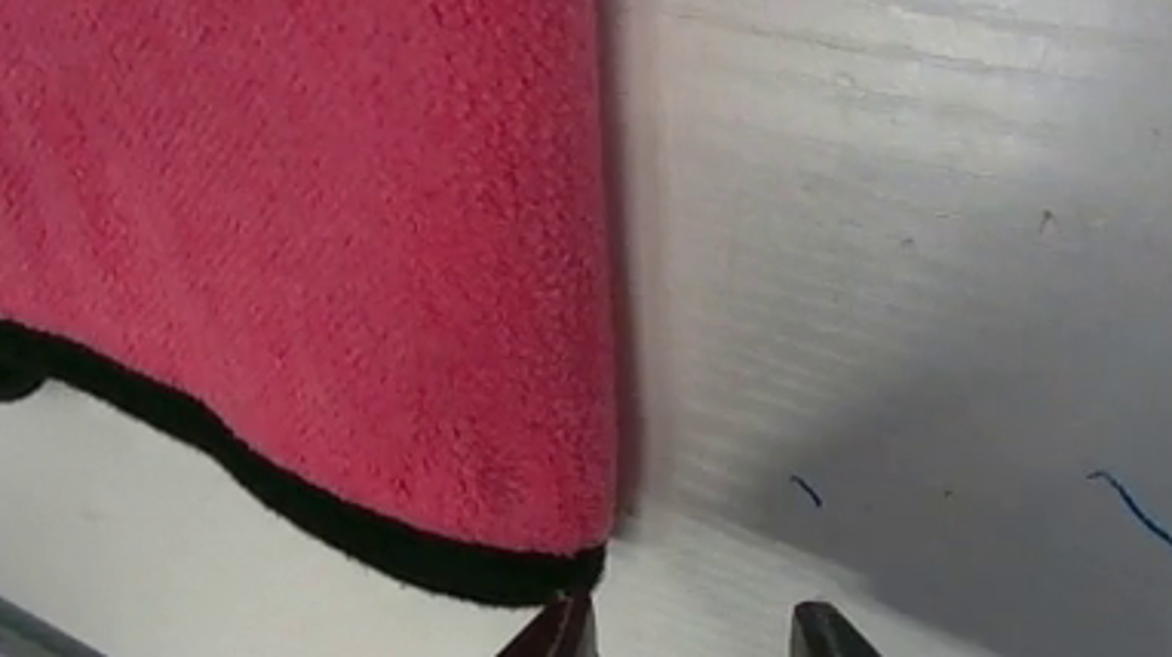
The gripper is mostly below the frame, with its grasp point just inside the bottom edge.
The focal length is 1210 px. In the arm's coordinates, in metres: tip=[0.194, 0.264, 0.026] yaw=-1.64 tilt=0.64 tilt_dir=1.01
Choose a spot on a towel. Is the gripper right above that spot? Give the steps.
Towel: at (191, 29)
Going straight down, the gripper lands at: (771, 552)
Gap right in the image ≈ -0.076 m
Gap up in the image ≈ 0.062 m
Image right, in the arm's axes = (cos(yaw), sin(yaw)) = (cos(-1.64), sin(-1.64)) = (-0.069, -0.998)
Image up, in the arm's axes = (-sin(yaw), cos(yaw)) = (0.998, -0.069)
Move = gap right × image right + gap up × image up = -0.076 × (-0.069, -0.998) + 0.062 × (0.998, -0.069) = (0.067, 0.072) m
Goal = tip + move = (0.194, 0.264) + (0.067, 0.072) = (0.261, 0.336) m
Distance to move = √(0.067² + 0.072²) = 0.098 m
Lined up (within 0.02 m)? 0.098 ≥ 0.02, so no
